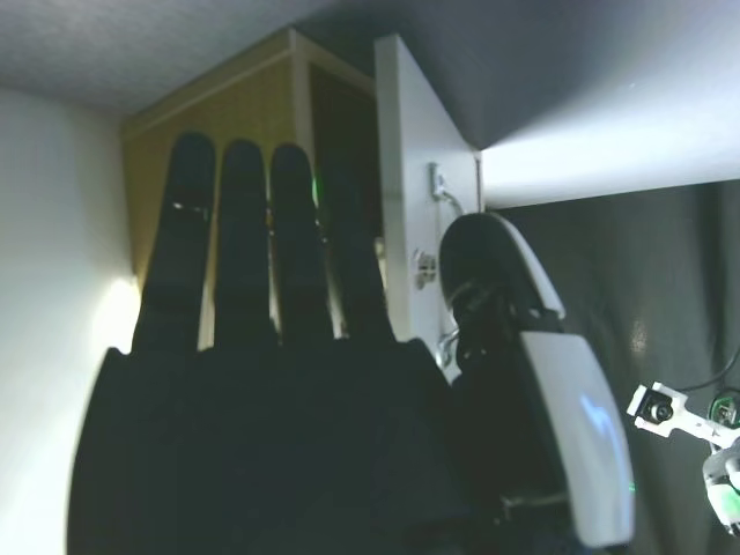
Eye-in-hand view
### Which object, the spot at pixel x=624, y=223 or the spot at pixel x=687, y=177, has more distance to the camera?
The spot at pixel x=624, y=223

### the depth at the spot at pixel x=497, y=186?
25.5 inches

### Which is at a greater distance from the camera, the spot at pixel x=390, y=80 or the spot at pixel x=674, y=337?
The spot at pixel x=674, y=337

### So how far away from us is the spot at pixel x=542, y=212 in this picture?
33.2 inches

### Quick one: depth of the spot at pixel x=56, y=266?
10.6 inches

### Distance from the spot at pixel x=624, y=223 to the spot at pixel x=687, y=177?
5.9 inches

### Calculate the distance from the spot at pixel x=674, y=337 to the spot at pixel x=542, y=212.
15.0 inches

